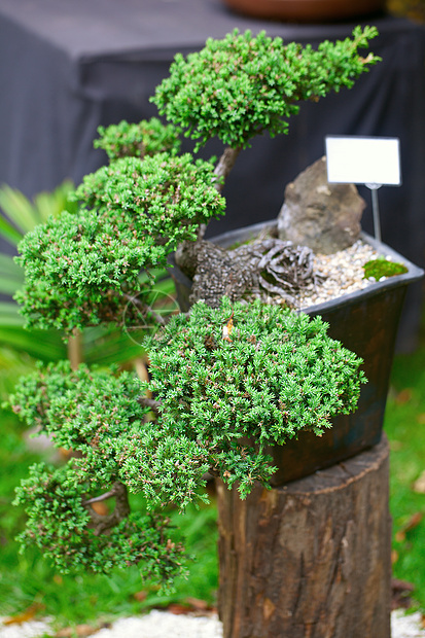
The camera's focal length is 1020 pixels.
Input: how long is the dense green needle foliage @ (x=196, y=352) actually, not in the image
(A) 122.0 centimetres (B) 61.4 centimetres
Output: B
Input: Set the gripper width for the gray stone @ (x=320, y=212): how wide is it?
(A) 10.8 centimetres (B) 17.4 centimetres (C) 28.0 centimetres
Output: A
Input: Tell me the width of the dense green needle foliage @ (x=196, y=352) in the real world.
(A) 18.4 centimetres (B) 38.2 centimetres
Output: B
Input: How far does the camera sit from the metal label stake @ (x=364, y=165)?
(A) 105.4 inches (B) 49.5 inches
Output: B
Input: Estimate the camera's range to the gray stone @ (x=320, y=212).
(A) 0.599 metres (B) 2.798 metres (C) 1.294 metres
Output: C
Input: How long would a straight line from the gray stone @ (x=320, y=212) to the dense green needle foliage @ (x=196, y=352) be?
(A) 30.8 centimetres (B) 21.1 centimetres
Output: A
